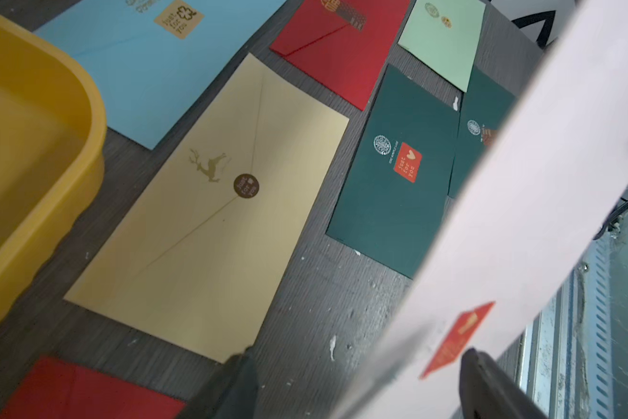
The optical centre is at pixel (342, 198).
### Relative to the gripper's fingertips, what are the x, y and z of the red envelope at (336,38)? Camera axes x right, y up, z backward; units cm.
-1.6, 21.1, -26.1

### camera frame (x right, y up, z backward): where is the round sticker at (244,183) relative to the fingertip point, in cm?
-8.4, 5.8, -15.6

